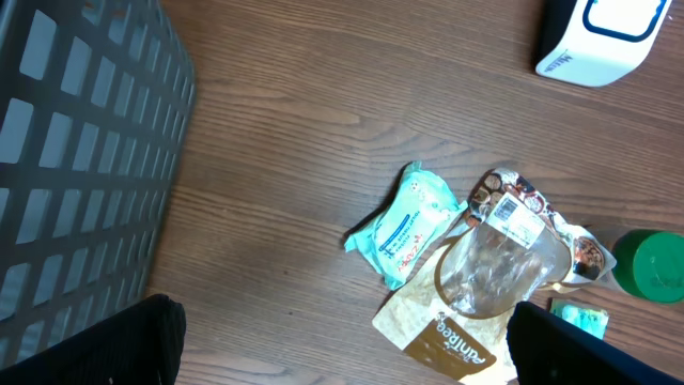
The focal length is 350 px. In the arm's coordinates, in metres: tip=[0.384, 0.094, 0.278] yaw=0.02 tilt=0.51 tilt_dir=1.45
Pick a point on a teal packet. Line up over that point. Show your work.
Teal packet: at (395, 236)
Spot straight below the gripper: (321, 236)
Error right in the picture ≈ 0.075 m
Error up in the picture ≈ 0.001 m
Picture right, in the arm's axes = (cos(yaw), sin(yaw)) = (cos(0.02), sin(0.02)) = (1.000, 0.020)
Picture up, in the arm's axes = (-sin(yaw), cos(yaw)) = (-0.020, 1.000)
Move = error right × picture right + error up × picture up = 0.075 × (1.000, 0.020) + 0.001 × (-0.020, 1.000) = (0.075, 0.003) m
New position = tip + move = (0.384, 0.094) + (0.075, 0.003) = (0.459, 0.097) m
Distance to move = √(0.075² + 0.003²) = 0.075 m
Lined up before the move (within 0.02 m)? 0.075 ≥ 0.02, so no
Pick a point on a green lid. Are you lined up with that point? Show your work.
Green lid: at (649, 249)
Spot straight below the gripper: (321, 236)
Error right in the picture ≈ 0.297 m
Error up in the picture ≈ -0.005 m
Picture right, in the arm's axes = (cos(yaw), sin(yaw)) = (cos(0.02), sin(0.02)) = (1.000, 0.020)
Picture up, in the arm's axes = (-sin(yaw), cos(yaw)) = (-0.020, 1.000)
Move = error right × picture right + error up × picture up = 0.297 × (1.000, 0.020) + (-0.005) × (-0.020, 1.000) = (0.297, 0.001) m
New position = tip + move = (0.384, 0.094) + (0.297, 0.001) = (0.681, 0.095) m
Distance to move = √(0.297² + 0.001²) = 0.297 m
Lined up (within 0.02 m)? 0.297 ≥ 0.02, so no
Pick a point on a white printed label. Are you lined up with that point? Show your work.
White printed label: at (511, 218)
Spot straight below the gripper: (321, 236)
Error right in the picture ≈ 0.192 m
Error up in the picture ≈ 0.021 m
Picture right, in the arm's axes = (cos(yaw), sin(yaw)) = (cos(0.02), sin(0.02)) = (1.000, 0.020)
Picture up, in the arm's axes = (-sin(yaw), cos(yaw)) = (-0.020, 1.000)
Move = error right × picture right + error up × picture up = 0.192 × (1.000, 0.020) + 0.021 × (-0.020, 1.000) = (0.192, 0.025) m
New position = tip + move = (0.384, 0.094) + (0.192, 0.025) = (0.576, 0.119) m
Distance to move = √(0.192² + 0.025²) = 0.194 m
Lined up (within 0.02 m)? 0.194 ≥ 0.02, so no
